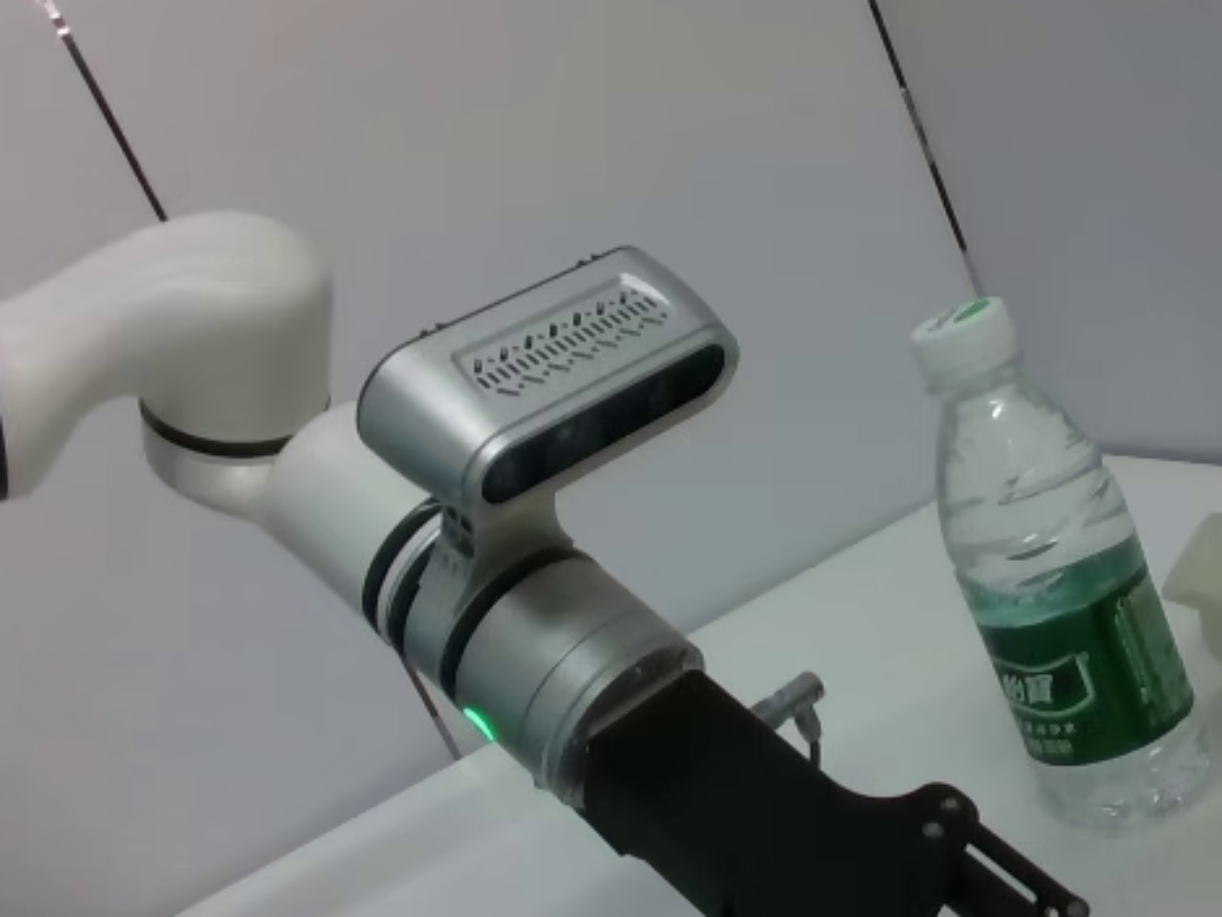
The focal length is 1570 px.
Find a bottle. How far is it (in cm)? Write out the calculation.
Location: (1038, 524)
Edges: (955, 311), (1145, 818)
Apparent size = √((1145 − 955)² + (818 − 311)²) = 541 px
Physical size ≈ 18.2 cm
Distance from the camera = focal length × physical size ÷ apparent size = 1570 × 18.2 ÷ 541 = 52.8 cm
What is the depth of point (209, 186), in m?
0.794
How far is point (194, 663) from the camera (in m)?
0.842
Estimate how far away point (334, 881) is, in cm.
79.8
